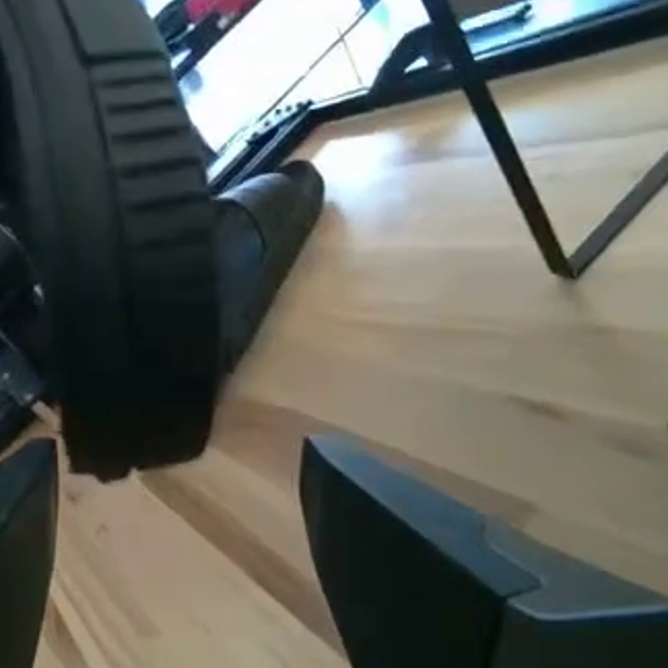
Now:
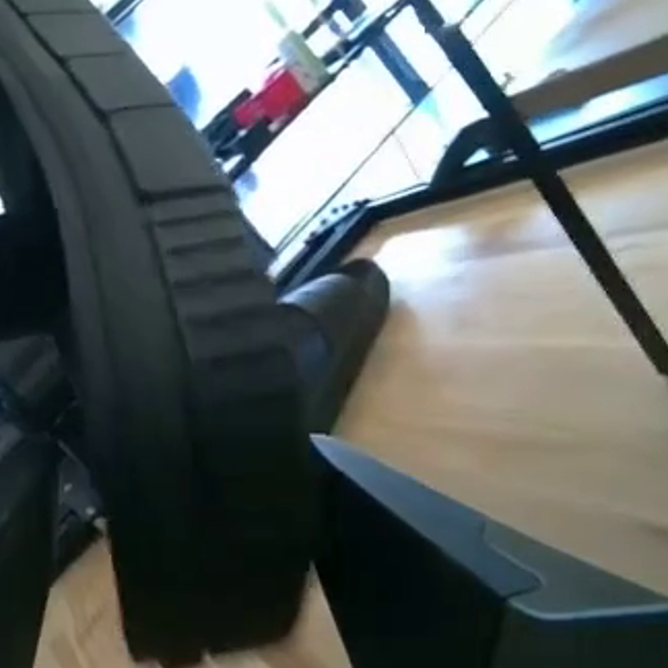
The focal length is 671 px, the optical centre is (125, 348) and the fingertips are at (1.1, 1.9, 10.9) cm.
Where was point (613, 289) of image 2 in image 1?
[521, 192]
